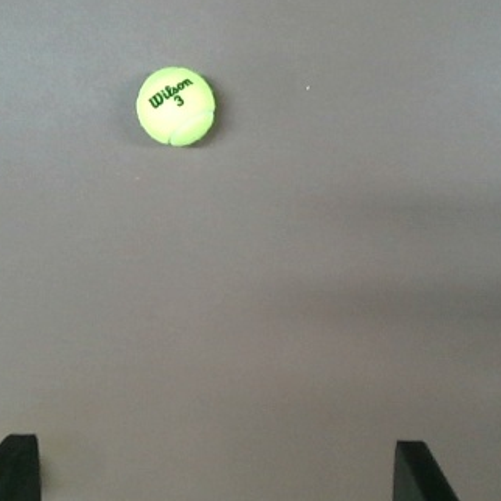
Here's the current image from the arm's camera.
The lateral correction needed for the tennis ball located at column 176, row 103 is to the left.
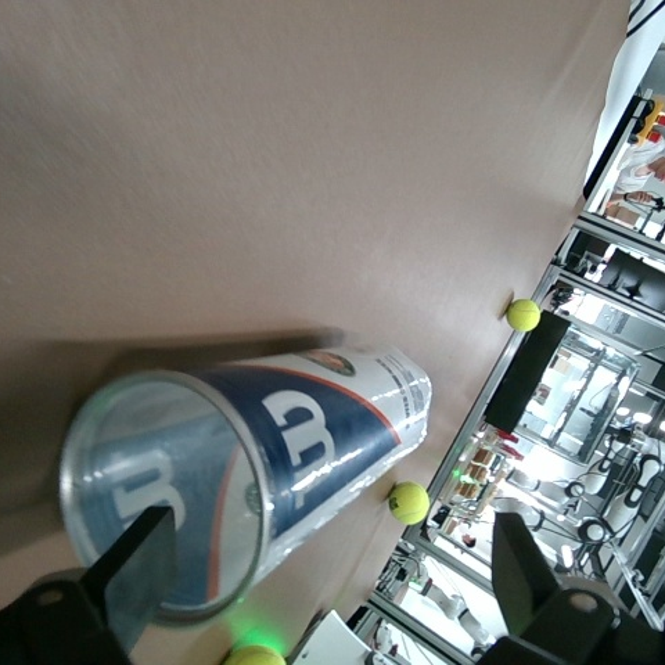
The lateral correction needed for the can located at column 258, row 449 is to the left.
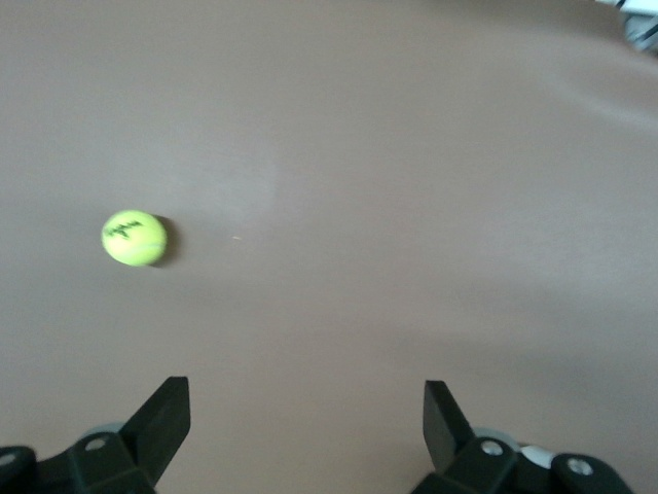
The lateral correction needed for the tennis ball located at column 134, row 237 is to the left.
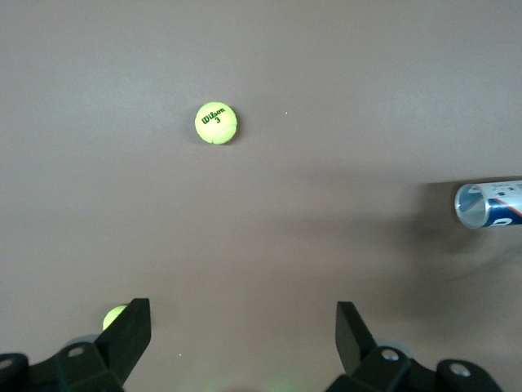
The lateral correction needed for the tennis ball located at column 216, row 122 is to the left.
